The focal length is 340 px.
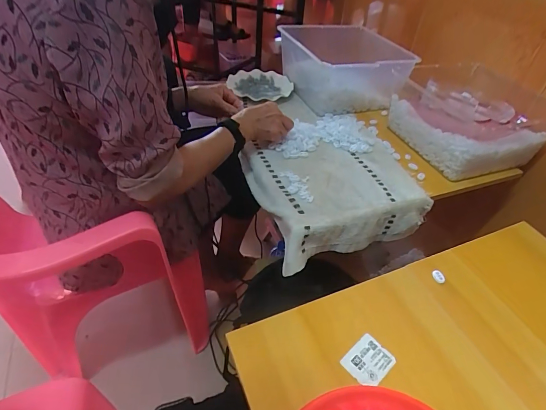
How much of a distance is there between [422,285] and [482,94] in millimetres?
541

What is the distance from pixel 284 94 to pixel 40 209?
59.8 centimetres

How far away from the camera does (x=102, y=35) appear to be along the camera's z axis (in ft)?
1.28

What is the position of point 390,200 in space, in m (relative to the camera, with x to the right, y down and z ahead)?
(0.224, -0.008, 0.629)

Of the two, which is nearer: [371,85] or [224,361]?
[371,85]

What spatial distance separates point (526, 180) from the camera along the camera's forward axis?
0.76 metres

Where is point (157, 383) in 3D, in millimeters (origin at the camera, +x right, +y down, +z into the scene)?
(-285, 443, 853)

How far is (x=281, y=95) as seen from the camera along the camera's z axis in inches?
34.77

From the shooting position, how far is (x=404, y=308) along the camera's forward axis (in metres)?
0.49

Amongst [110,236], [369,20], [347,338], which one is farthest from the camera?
[369,20]

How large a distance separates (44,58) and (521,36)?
0.88 meters

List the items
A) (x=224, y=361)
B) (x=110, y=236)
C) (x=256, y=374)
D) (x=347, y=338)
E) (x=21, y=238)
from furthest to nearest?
1. (x=224, y=361)
2. (x=21, y=238)
3. (x=110, y=236)
4. (x=347, y=338)
5. (x=256, y=374)

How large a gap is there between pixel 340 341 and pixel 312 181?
313 mm

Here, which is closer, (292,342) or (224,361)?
(292,342)

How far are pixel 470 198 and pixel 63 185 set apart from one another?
951 mm

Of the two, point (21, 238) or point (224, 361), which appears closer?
point (21, 238)

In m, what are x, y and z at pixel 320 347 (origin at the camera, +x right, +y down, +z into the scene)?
(0.065, 0.191, 0.448)

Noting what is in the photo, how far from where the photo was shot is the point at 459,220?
966mm

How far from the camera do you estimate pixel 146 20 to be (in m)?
0.41

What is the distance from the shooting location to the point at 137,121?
447 millimetres

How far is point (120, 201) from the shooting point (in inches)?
22.86

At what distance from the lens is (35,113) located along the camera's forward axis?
1.428ft

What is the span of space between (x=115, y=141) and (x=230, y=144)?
0.22 meters
